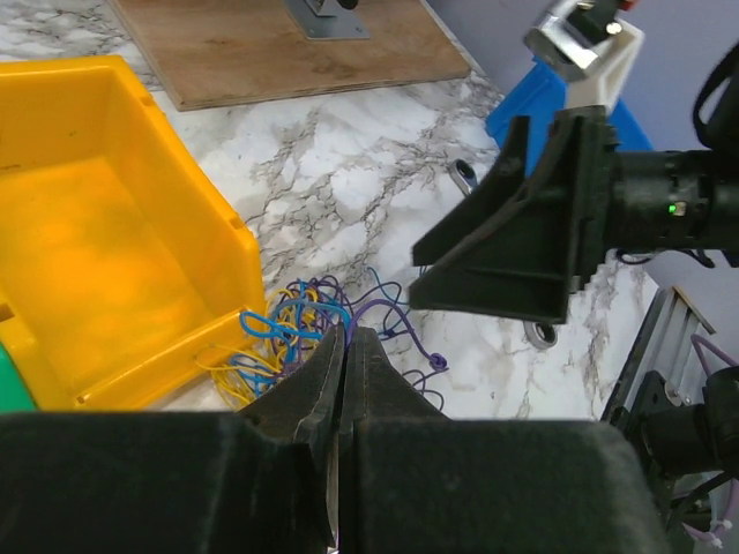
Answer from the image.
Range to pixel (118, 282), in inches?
11 inches
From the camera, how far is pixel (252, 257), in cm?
25 centimeters
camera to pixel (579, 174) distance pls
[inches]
8 inches
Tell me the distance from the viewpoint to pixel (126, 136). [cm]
27 centimeters
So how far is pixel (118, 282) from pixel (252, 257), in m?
0.09 meters
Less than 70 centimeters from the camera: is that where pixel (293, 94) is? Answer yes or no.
Yes
